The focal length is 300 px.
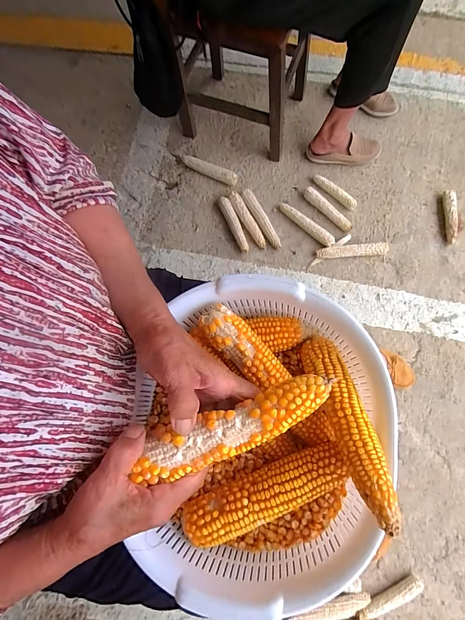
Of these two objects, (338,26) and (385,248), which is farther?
(385,248)

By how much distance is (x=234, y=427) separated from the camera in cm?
26.5

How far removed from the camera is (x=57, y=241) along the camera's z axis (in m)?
0.26

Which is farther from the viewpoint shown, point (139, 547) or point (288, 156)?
point (288, 156)

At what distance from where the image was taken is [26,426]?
23.2 centimetres

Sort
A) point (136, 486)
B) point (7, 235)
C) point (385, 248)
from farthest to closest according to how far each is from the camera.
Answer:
point (385, 248)
point (136, 486)
point (7, 235)

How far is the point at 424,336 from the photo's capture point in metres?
0.80

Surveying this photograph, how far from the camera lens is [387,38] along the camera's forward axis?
2.152 ft

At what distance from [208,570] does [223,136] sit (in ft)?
3.58

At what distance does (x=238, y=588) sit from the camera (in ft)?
0.86

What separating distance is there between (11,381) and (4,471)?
0.211ft

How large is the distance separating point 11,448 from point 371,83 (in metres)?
0.96

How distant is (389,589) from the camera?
608 mm

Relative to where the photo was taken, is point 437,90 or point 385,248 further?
point 437,90

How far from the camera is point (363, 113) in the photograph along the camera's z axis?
99.8cm

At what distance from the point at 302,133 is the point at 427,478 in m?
1.06

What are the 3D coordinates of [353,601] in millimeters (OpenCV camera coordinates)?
(262, 631, 583)

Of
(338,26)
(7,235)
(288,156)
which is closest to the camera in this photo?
(7,235)

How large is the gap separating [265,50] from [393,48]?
10.49 inches

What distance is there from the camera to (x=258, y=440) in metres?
0.26

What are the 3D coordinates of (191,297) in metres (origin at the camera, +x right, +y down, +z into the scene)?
(-0.045, -0.011, 0.347)

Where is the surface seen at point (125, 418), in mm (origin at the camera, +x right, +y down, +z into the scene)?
(-104, 108, 297)

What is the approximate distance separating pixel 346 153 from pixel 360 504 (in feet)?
3.09
